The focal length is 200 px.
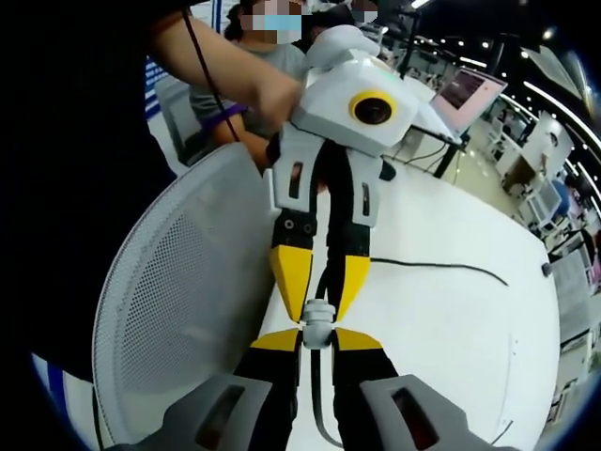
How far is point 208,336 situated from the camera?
0.743 feet

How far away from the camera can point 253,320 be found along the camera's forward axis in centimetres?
28.1

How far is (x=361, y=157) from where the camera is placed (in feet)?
0.46

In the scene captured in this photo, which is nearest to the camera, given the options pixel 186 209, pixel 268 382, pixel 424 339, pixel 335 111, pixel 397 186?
pixel 268 382

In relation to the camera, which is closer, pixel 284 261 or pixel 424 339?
pixel 284 261

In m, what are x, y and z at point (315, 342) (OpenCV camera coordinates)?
(0.003, 0.064, 0.104)

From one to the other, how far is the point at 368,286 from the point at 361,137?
0.801 ft

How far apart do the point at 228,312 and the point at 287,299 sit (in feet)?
0.63

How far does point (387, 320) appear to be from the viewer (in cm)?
27.2

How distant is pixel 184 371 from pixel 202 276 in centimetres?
14.1

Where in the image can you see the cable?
[315, 403]

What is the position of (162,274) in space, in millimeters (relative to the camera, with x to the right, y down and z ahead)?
(-167, 47, 177)

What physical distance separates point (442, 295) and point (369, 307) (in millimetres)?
159

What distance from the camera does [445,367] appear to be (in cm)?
22.2

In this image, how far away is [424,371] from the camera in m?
0.22

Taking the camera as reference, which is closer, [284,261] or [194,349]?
[284,261]

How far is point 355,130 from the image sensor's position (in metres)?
0.11

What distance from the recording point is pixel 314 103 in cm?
9.6
